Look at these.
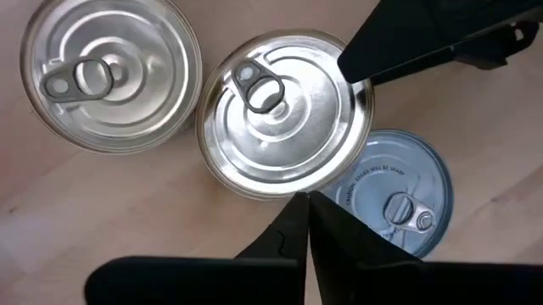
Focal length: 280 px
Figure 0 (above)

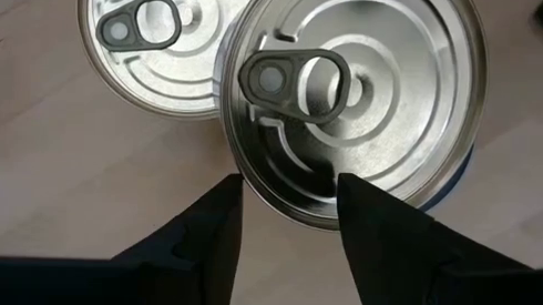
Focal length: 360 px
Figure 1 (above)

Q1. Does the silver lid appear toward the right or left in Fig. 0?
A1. left

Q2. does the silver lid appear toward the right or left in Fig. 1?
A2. right

